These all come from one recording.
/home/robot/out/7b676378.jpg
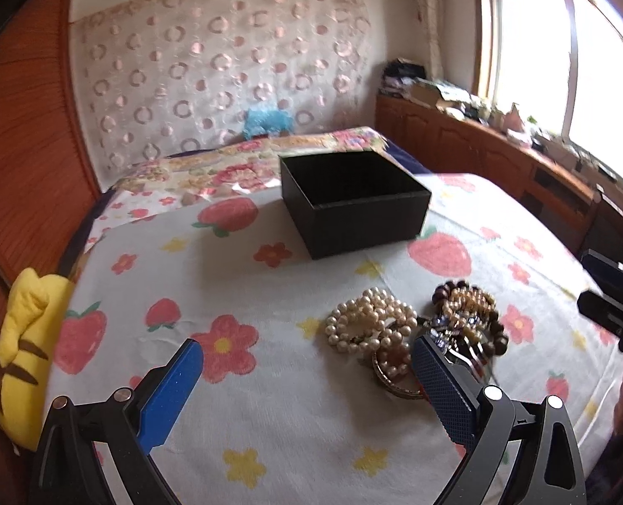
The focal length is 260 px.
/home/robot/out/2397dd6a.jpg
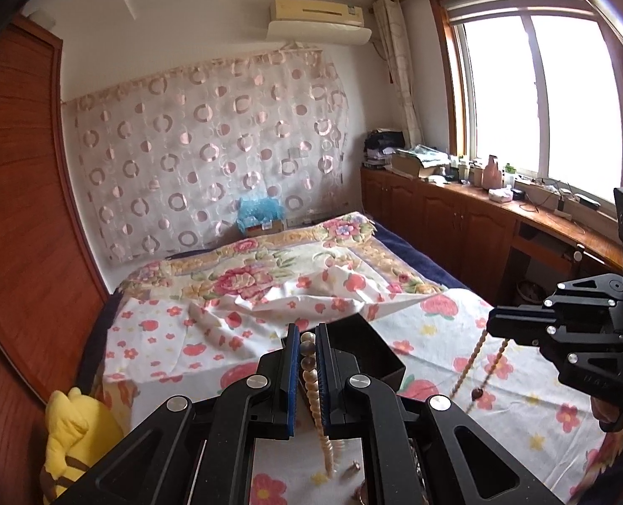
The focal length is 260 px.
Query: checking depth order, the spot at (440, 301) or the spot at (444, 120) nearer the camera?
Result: The spot at (440, 301).
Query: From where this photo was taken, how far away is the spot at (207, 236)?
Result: 199.8 centimeters.
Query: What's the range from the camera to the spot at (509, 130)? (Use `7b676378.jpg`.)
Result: 97.6 centimeters.
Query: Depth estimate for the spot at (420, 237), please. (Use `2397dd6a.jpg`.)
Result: 176.3 centimeters.
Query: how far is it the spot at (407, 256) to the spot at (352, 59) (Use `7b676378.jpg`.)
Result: 212.5 centimeters.
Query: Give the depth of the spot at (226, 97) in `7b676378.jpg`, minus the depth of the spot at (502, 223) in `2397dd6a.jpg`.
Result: 52.0 centimeters.
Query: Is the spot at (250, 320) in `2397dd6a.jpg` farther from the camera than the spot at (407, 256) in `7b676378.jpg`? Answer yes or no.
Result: Yes.
